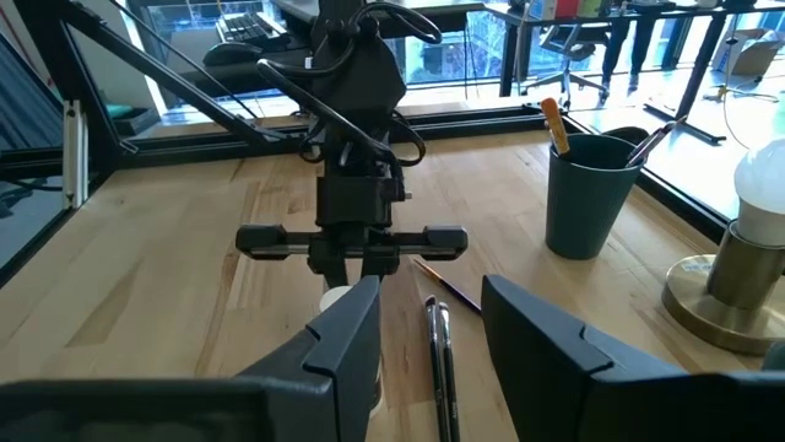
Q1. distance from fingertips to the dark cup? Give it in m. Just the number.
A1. 0.280

